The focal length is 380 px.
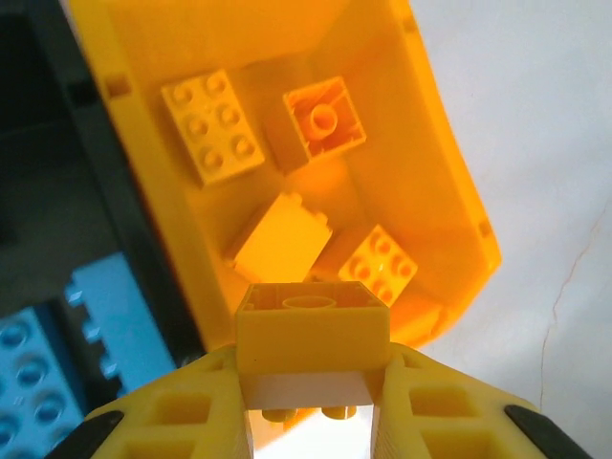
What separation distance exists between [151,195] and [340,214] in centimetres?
12.2

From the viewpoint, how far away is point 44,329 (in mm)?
149

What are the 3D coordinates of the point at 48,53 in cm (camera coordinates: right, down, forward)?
(-7.2, -4.9, 10.4)

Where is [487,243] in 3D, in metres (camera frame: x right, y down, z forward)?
(0.076, 0.006, 0.157)

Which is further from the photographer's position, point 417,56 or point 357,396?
point 417,56

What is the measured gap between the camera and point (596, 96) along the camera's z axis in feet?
0.991

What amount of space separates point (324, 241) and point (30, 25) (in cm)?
12.9

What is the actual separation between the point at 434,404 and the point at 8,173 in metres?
0.186

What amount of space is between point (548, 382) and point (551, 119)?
7.65 inches

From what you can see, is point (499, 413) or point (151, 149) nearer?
point (499, 413)

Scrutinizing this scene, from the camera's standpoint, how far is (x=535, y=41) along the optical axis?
28.2 centimetres

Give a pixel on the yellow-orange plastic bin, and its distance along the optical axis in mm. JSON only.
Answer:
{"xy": [435, 182], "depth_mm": 165}

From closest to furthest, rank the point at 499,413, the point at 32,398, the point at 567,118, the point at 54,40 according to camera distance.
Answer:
the point at 499,413
the point at 54,40
the point at 32,398
the point at 567,118

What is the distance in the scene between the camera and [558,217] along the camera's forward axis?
28.0cm

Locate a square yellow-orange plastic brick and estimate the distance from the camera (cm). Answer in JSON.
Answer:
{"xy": [311, 325], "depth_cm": 7.7}

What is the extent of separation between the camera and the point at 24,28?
10.7 centimetres

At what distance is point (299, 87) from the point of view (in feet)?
0.678

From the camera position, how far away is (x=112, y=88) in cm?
11.0

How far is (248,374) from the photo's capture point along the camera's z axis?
0.250ft
